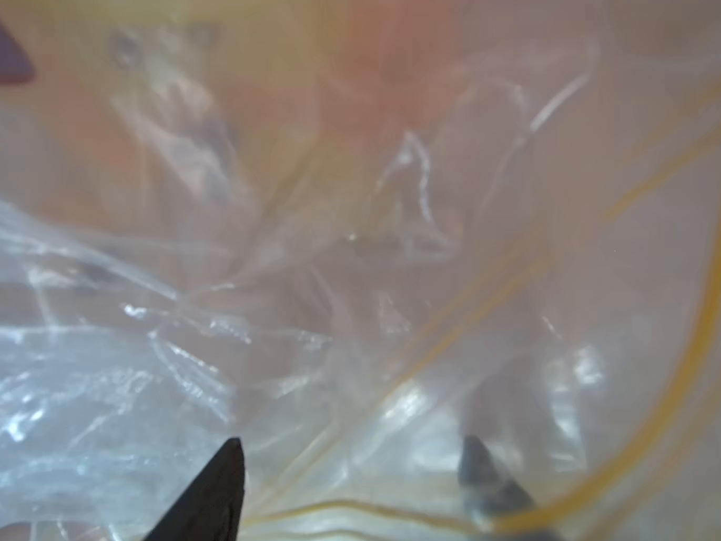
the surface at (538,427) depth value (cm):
10.1
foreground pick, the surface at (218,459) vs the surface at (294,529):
surface at (218,459)
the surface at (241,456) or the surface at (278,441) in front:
surface at (241,456)
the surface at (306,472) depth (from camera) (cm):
12.5
